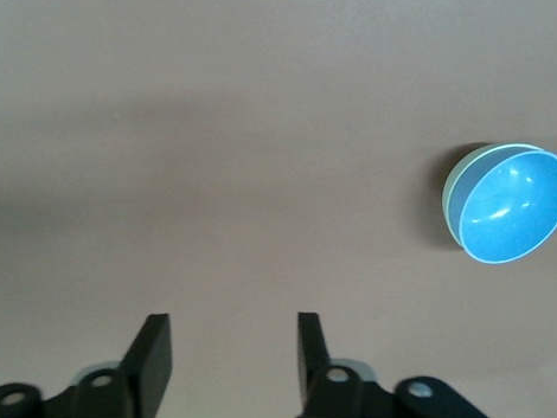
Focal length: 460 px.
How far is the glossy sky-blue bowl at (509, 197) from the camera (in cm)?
49.7
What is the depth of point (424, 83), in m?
0.502
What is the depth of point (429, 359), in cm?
61.1
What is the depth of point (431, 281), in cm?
57.6
